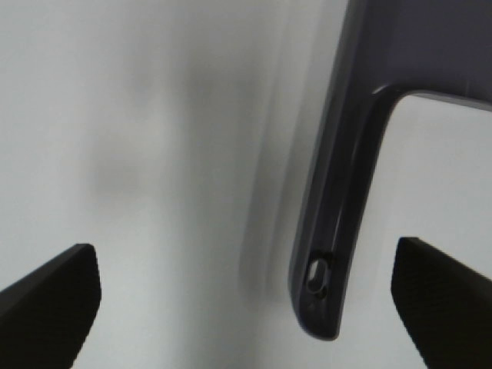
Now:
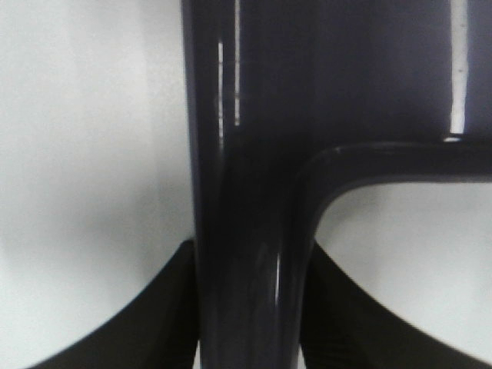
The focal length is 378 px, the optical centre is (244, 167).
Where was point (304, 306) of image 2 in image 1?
on the gripper
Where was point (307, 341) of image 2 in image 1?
on the gripper
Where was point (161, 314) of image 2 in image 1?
on the gripper
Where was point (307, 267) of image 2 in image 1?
on the gripper
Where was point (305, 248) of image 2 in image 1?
on the gripper
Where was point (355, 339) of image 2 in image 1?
on the gripper
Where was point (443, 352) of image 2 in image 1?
on the gripper
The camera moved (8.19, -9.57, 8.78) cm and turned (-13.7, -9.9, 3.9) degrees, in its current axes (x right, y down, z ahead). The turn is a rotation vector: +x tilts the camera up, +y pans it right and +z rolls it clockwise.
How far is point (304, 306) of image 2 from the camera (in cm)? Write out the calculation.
Match in image 1: it moves with the camera, so can't triangulate
Depth ≈ 10.6 cm
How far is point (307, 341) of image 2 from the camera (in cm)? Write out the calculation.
Match in image 1: it moves with the camera, so can't triangulate
Depth ≈ 10.4 cm
